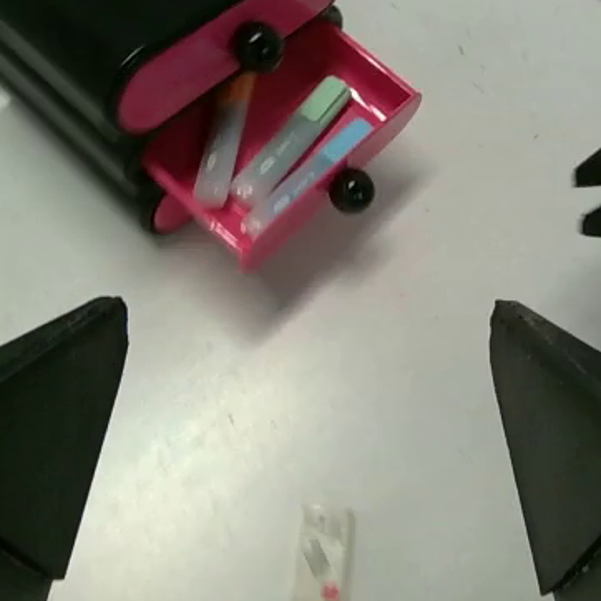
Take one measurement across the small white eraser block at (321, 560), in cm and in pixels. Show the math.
Real span: about 3.2 cm
Endpoints: (297, 558), (349, 564)
Span in the image = sqrt((349 - 297)^2 + (564 - 558)^2) = 52 px
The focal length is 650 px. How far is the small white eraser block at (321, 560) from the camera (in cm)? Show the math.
Distance = focal length * real span / span in the image = 650 * 3.2 / 52 = 40.0 cm
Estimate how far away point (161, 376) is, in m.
0.441
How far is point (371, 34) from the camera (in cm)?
60.5
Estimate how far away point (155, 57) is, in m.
0.340
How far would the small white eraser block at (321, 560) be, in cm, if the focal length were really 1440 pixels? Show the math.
Distance = focal length * real span / span in the image = 1440 * 3.2 / 52 = 88.6 cm
